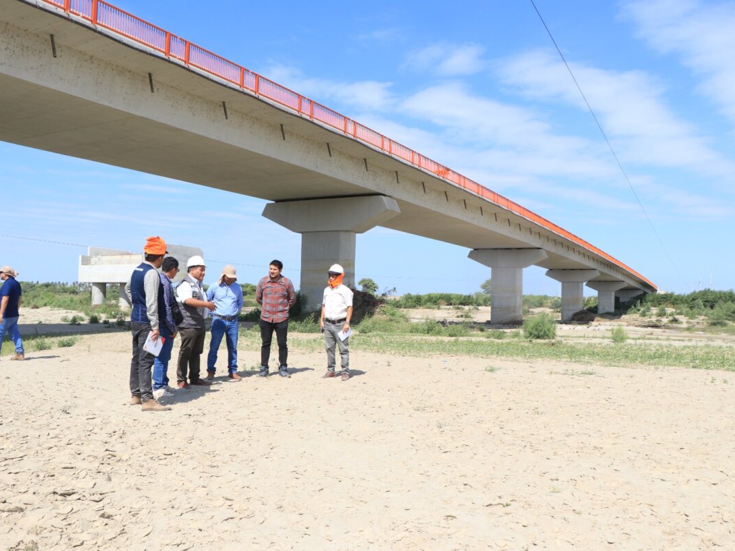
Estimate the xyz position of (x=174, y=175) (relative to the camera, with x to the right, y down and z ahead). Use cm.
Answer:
(-752, -391, 2314)

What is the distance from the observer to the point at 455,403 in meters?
8.07

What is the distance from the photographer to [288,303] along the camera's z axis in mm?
9881

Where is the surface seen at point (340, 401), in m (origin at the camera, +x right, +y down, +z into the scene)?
(-0.36, 1.72, 8.04)

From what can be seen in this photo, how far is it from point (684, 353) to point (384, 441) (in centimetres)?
1351

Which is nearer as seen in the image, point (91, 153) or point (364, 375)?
point (364, 375)

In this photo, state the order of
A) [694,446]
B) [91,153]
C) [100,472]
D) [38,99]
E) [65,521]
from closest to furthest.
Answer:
[65,521] < [100,472] < [694,446] < [38,99] < [91,153]

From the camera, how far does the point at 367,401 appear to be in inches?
318

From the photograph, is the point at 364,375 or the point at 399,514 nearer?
the point at 399,514

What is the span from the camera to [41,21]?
13.2 meters

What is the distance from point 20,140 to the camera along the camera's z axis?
1826cm

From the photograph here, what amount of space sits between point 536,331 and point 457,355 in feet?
30.0

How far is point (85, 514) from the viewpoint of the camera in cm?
414

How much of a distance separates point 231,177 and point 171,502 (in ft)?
66.9

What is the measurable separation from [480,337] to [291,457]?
1808 centimetres

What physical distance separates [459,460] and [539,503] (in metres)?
1.10

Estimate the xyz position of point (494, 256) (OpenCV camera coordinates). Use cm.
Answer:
(1012, -151, 4706)

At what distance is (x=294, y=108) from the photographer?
19.7 m

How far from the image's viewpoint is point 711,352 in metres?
17.4

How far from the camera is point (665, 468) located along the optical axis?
5.44 m

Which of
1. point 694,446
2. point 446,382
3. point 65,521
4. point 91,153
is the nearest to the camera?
point 65,521

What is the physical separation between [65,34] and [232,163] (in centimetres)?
805
